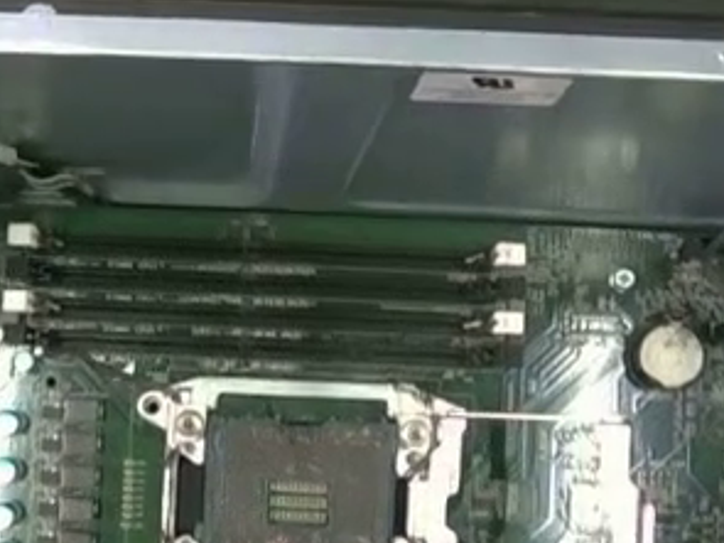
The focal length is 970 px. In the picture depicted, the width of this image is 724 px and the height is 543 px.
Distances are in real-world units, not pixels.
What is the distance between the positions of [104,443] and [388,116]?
0.142 metres

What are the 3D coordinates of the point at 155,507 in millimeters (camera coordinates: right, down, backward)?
(-65, 74, -295)

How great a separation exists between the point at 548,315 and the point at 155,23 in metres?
0.191

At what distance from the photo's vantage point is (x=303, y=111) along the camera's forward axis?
22.1 cm

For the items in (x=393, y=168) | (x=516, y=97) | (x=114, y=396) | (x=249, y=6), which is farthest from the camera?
(x=114, y=396)

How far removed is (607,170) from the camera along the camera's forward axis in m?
0.269

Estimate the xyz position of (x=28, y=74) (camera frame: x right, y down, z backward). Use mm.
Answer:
(-63, -37, -180)

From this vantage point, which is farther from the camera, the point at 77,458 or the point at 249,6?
the point at 77,458

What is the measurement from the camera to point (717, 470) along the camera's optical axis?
0.321 meters

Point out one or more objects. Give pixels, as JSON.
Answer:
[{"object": "motherboard", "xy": [580, 418]}]

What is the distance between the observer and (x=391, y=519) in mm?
301

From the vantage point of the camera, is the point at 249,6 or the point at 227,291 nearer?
the point at 249,6

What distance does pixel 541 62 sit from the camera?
17.3cm

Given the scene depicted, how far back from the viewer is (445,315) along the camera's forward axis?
0.314 metres

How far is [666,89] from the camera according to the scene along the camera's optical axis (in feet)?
0.606

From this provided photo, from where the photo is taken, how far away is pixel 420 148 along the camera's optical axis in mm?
254

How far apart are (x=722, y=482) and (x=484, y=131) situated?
153 mm

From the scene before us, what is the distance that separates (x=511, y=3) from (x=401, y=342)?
0.511 ft
